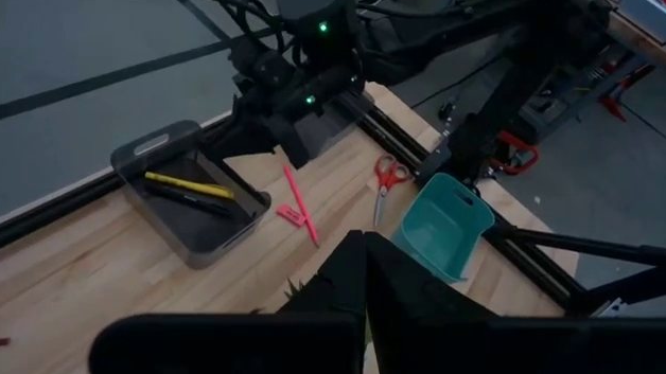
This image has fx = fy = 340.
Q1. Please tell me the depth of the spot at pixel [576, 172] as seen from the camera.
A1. 269.0 centimetres

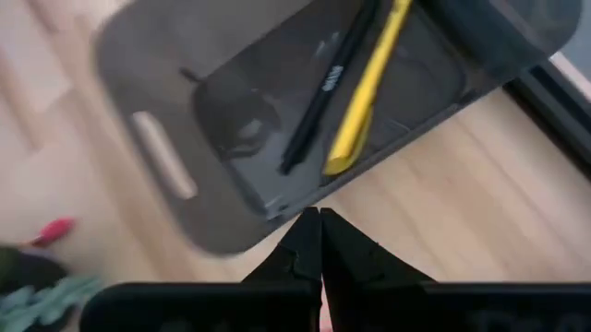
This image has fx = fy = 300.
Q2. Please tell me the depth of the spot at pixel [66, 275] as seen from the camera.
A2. 22.5 centimetres

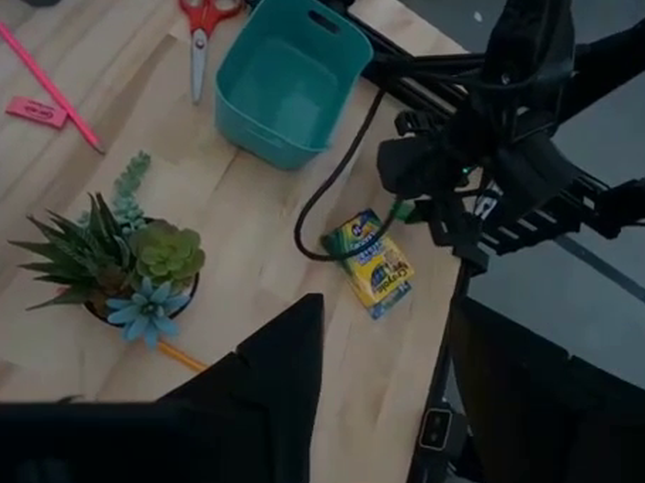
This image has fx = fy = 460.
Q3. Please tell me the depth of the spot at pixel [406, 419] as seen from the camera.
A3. 53.3 centimetres

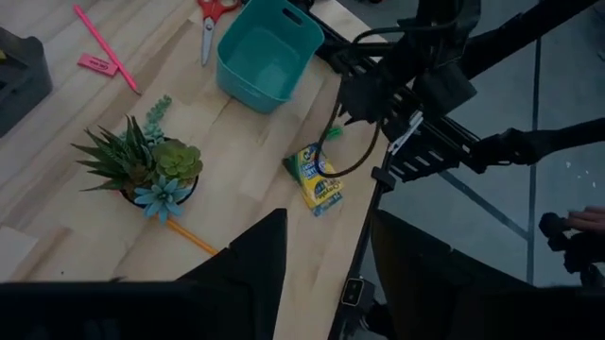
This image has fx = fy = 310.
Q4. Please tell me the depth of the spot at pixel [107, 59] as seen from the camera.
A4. 47.3 centimetres

